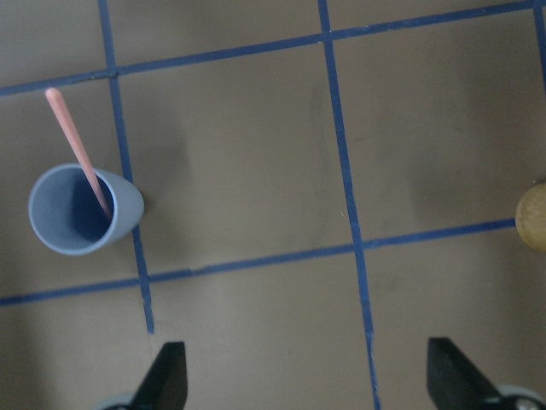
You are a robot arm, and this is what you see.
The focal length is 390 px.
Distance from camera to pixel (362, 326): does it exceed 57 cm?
no
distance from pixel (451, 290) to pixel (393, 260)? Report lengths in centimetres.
7.5 cm
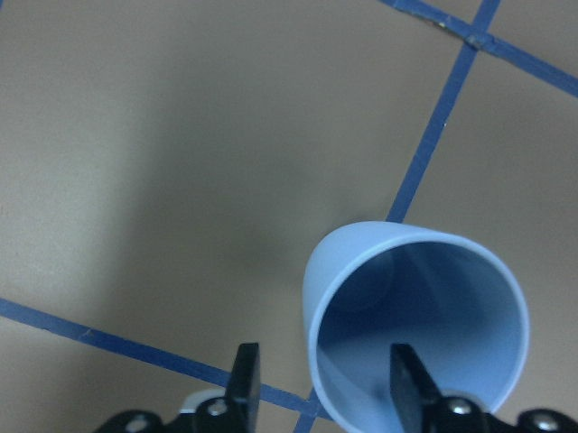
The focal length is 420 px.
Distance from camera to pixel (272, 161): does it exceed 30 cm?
no
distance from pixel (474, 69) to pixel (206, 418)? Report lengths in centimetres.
24.7 cm
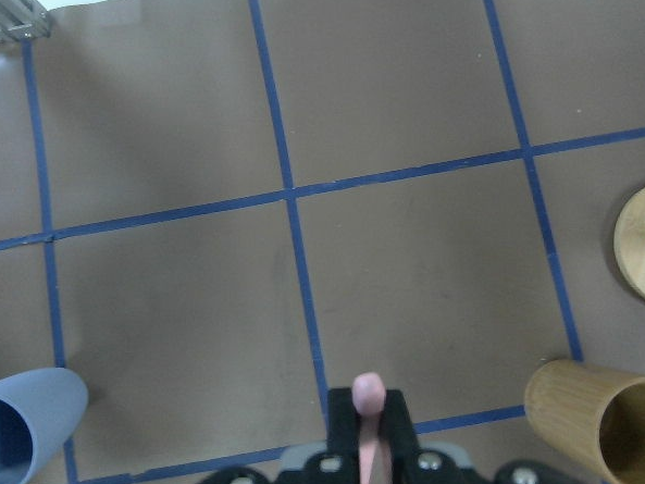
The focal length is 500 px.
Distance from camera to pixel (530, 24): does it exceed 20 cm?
yes
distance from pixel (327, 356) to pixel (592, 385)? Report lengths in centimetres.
22.1 cm
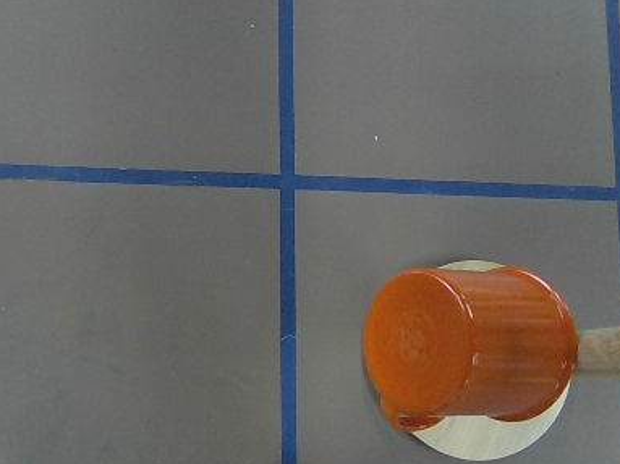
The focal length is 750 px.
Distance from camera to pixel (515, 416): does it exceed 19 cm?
yes
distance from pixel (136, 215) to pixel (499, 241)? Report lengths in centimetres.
24.1 cm
